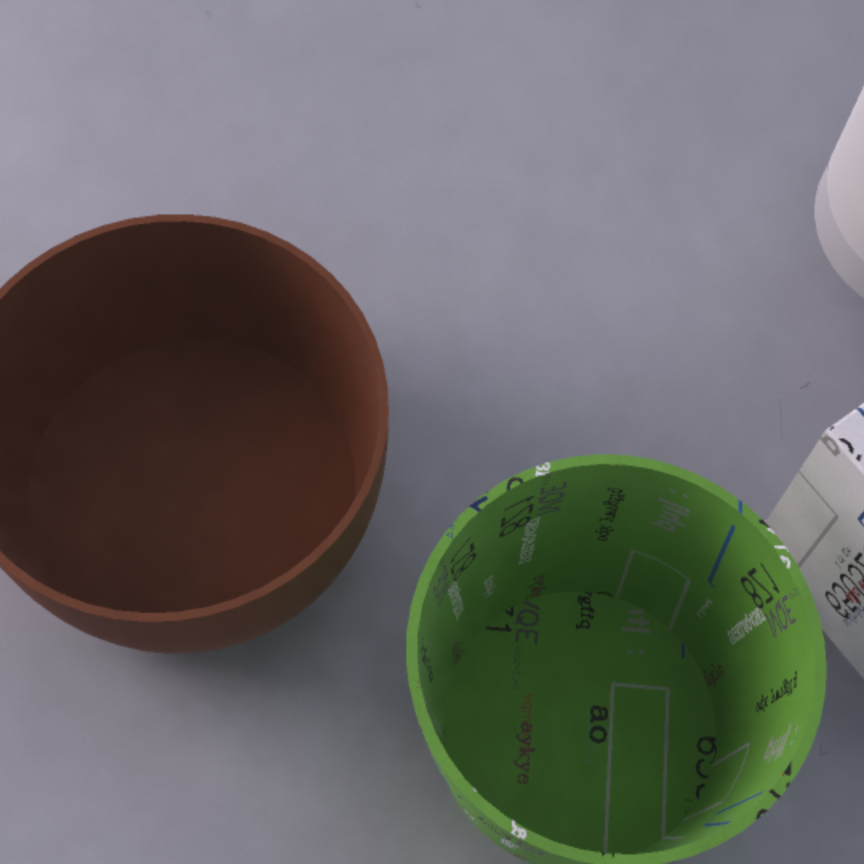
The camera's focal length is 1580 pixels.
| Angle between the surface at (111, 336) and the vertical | 16 degrees |
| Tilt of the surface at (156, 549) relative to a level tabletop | 0 degrees |
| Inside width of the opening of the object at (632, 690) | 3.3 inches |
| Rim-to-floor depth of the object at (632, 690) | 2.8 inches |
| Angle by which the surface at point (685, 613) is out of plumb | 7 degrees |
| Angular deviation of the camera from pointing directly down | 23 degrees |
